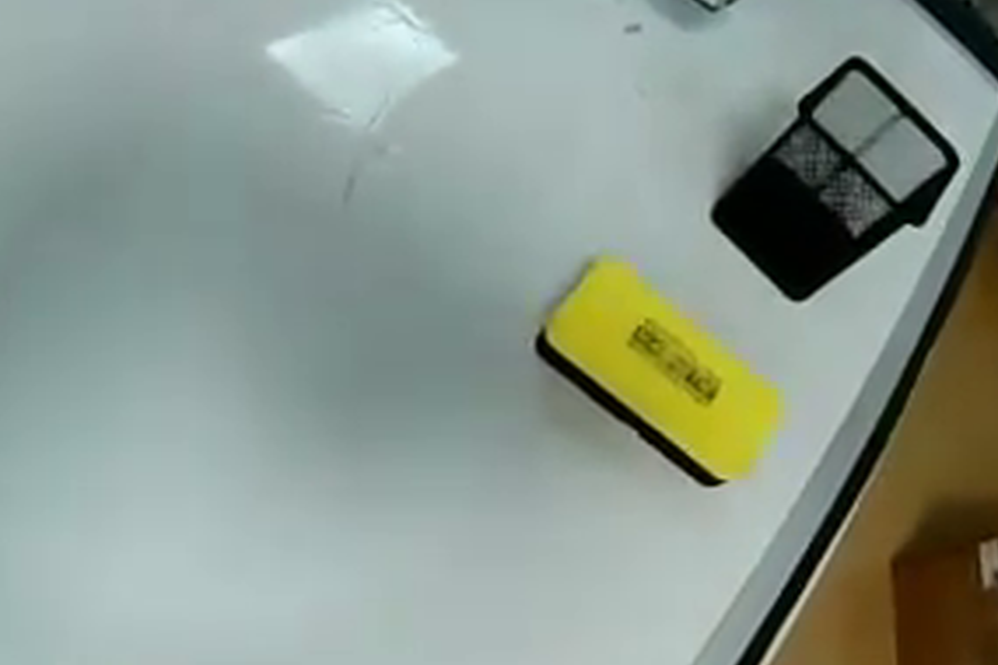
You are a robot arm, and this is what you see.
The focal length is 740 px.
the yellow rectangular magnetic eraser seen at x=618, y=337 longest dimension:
0.11 metres.
